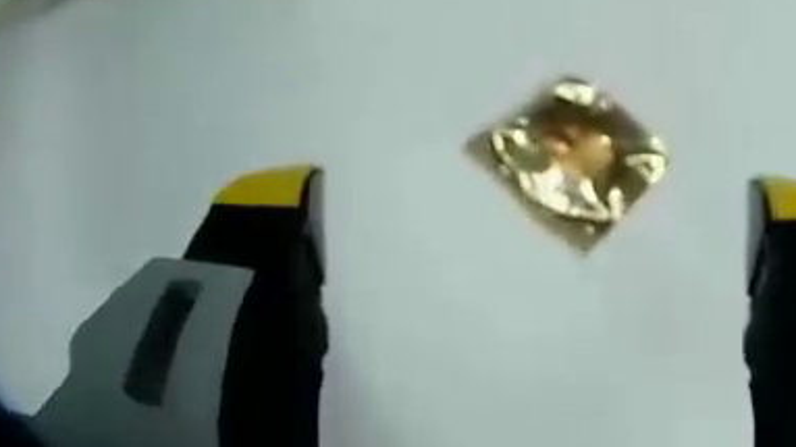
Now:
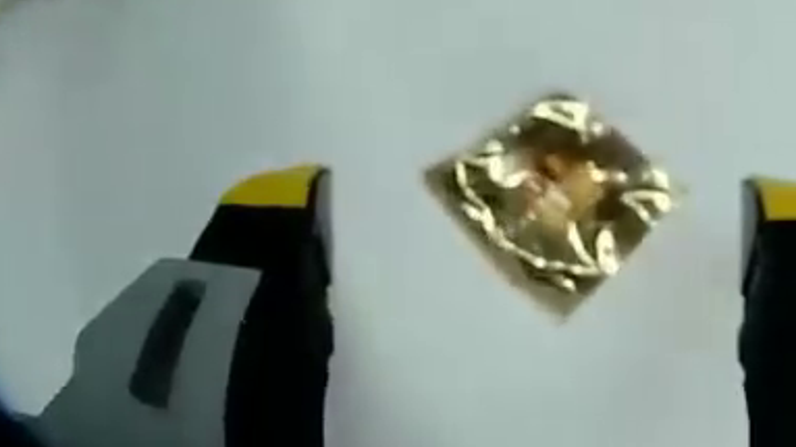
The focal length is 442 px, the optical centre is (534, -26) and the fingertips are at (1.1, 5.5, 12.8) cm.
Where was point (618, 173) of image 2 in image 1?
[622, 140]
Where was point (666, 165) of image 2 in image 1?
[661, 134]
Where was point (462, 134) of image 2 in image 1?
[495, 111]
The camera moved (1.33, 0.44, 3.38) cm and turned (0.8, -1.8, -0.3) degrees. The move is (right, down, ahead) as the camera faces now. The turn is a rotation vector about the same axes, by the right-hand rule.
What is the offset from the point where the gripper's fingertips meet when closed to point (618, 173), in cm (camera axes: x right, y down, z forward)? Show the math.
Same point in image 1: (622, 140)
Lens distortion: too large to triangulate
Estimated depth: about 13.7 cm
Right of the camera: about 2.8 cm
Down from the camera: about 6.8 cm
Offset = (right, down, depth) - fingertips = (2.8, 6.8, 13.7) - (1.1, 5.5, 12.8) = (1.7, 1.3, 0.9) cm
Between the fingers? maybe
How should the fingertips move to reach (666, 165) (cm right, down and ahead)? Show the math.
Same point in image 1: (661, 134)
Lens distortion: too large to triangulate
Estimated depth: about 14.3 cm
Right of the camera: about 4.7 cm
Down from the camera: about 6.9 cm
Offset = (right, down, depth) - fingertips = (4.7, 6.9, 14.3) - (1.1, 5.5, 12.8) = (3.6, 1.4, 1.5) cm
Between the fingers? no
